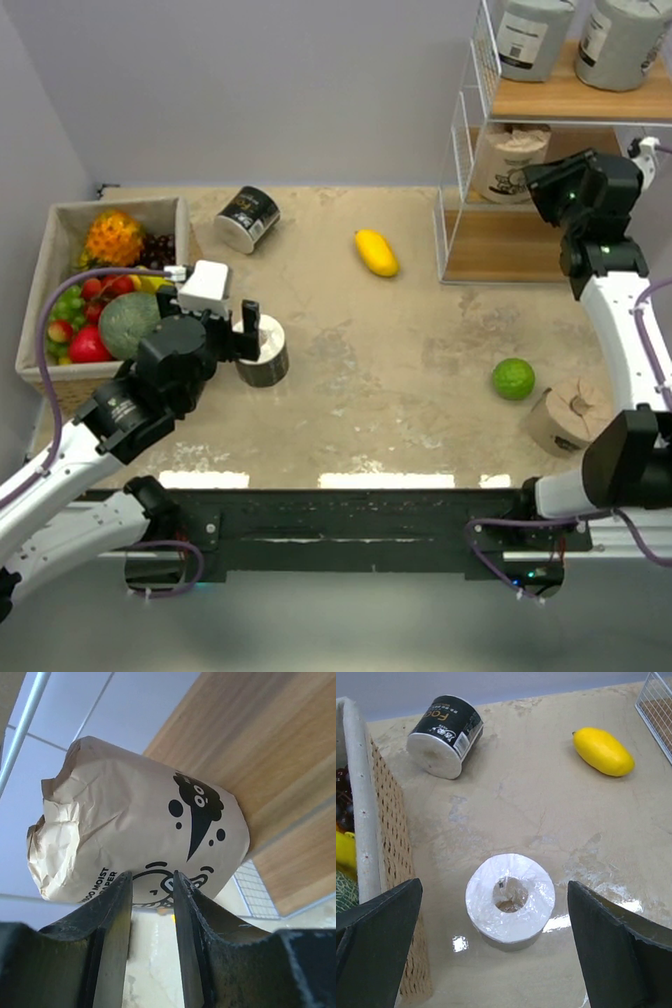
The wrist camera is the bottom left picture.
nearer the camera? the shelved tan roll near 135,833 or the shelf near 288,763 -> the shelved tan roll
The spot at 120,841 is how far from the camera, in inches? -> 5.4 in
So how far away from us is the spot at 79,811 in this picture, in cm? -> 12.9 cm
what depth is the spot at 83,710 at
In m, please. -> 0.335 m
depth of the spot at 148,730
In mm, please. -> 348 mm
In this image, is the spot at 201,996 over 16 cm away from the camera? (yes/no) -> no
